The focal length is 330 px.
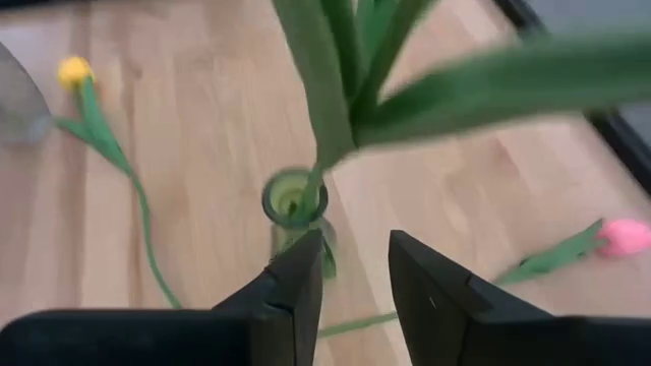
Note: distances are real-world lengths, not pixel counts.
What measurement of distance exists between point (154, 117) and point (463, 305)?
1.225 ft

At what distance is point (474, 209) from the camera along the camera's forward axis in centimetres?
31.4

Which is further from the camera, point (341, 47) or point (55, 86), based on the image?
point (55, 86)

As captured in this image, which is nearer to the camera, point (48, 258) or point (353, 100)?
point (353, 100)

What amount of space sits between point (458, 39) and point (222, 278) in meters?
0.401

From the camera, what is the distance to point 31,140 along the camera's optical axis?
1.085ft

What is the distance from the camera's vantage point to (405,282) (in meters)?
0.087

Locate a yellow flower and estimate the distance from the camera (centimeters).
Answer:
(74, 70), 33.5 centimeters

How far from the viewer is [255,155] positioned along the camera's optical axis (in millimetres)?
334

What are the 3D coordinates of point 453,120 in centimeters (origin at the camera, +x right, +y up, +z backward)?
(3.8, 2.0, -10.0)

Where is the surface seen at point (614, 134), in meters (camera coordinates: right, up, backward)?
(0.309, 0.054, -0.348)

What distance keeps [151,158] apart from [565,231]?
1.344 ft

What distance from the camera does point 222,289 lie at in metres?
0.274

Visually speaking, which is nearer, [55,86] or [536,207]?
[536,207]

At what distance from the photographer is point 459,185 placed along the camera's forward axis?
326 mm

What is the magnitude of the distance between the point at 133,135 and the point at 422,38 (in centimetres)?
36.3

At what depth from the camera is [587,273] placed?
0.288m

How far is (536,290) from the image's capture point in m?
0.281
